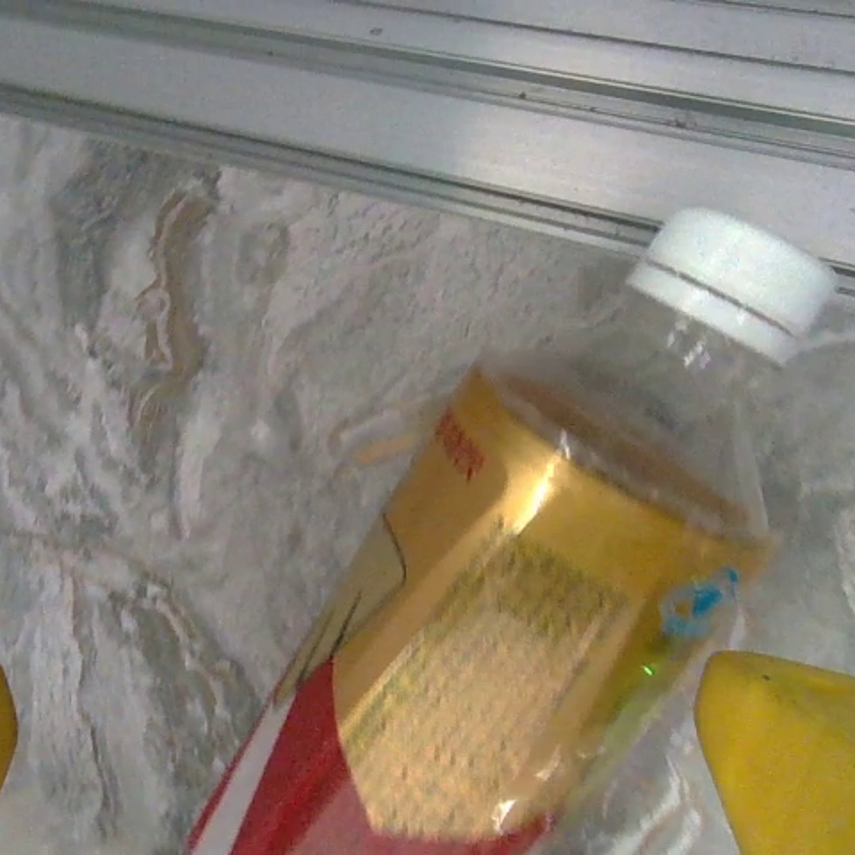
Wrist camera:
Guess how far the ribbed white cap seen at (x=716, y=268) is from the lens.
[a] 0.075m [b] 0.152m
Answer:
[b]
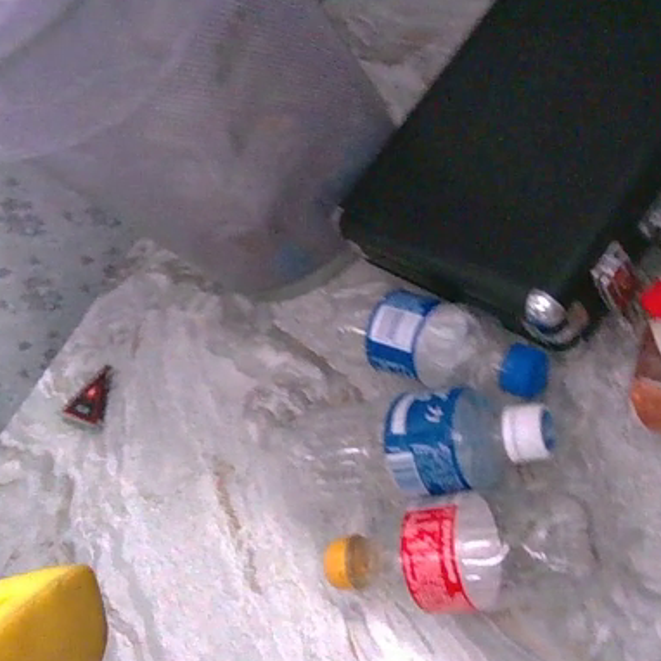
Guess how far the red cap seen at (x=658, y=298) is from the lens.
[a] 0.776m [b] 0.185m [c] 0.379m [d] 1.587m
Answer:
[c]
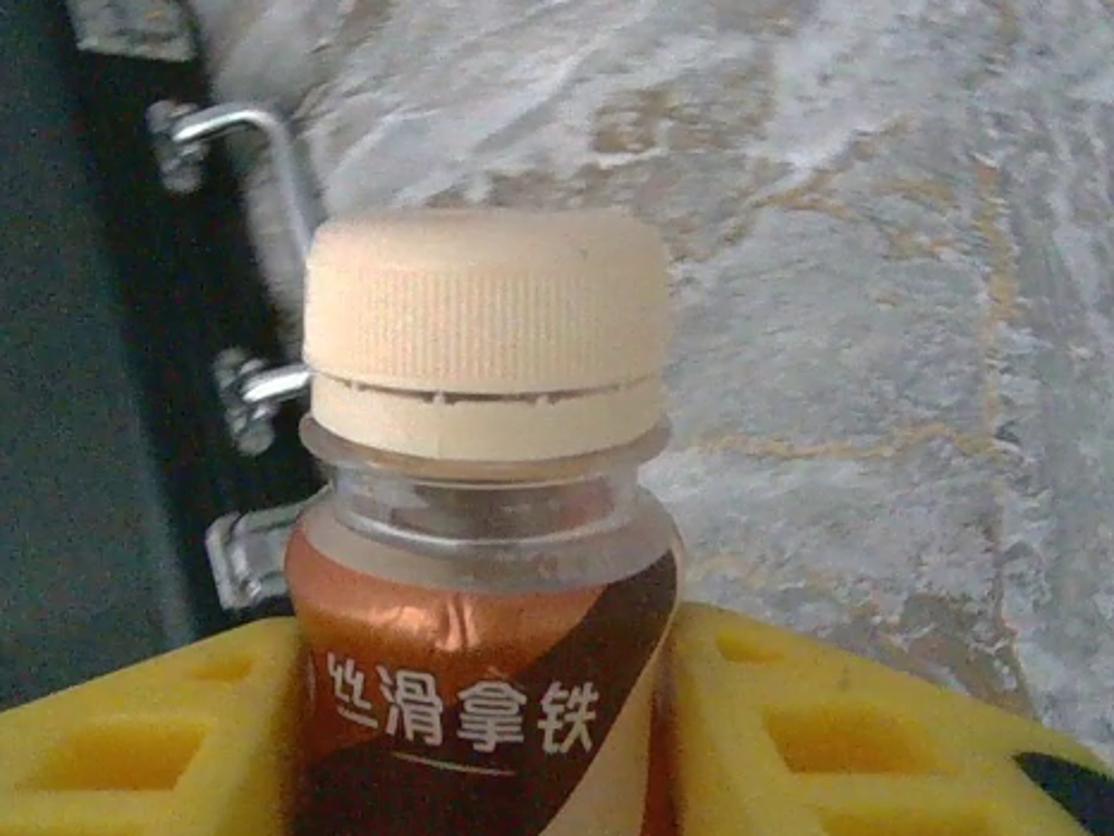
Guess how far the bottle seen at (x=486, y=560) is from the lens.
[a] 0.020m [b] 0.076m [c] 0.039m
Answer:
[b]
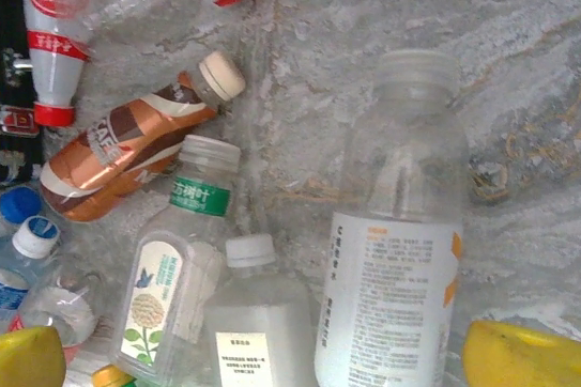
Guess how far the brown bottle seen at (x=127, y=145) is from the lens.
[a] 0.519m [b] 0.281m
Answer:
[b]
